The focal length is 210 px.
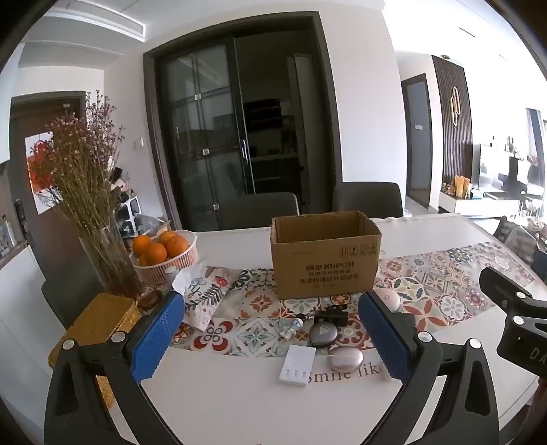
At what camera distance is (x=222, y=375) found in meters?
0.31

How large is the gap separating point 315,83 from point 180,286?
1.80 m

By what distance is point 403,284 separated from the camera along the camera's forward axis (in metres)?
0.45

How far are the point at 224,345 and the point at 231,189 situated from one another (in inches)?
61.54

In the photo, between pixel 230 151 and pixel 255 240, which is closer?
pixel 255 240

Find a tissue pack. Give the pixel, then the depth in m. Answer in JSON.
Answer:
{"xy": [209, 293], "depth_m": 0.452}

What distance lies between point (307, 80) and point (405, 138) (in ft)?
3.13

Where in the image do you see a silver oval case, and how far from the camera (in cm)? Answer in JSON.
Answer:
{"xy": [345, 356], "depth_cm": 28.9}

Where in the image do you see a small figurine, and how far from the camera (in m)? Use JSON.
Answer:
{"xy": [290, 327], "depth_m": 0.378}

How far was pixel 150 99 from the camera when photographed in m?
1.35

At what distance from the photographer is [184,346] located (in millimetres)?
370

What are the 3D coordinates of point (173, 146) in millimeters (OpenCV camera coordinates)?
(-877, -778, 1638)

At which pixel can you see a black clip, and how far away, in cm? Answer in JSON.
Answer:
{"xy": [333, 314], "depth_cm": 38.5}

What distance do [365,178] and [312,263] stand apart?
139.3 cm

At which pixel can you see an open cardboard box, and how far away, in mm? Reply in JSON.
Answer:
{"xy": [325, 255], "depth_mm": 413}

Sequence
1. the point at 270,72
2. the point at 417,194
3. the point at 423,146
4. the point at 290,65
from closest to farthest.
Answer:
the point at 290,65, the point at 270,72, the point at 423,146, the point at 417,194

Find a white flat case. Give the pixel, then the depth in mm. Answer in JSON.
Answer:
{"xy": [296, 364], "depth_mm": 305}

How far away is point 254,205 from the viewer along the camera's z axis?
0.93 meters

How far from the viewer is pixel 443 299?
364mm

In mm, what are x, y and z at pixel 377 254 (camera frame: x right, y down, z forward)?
(227, 46, 406)

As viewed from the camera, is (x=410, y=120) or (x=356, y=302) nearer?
(x=356, y=302)

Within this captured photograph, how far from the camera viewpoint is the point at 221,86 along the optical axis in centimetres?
139.5

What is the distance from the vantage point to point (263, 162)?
2.31m
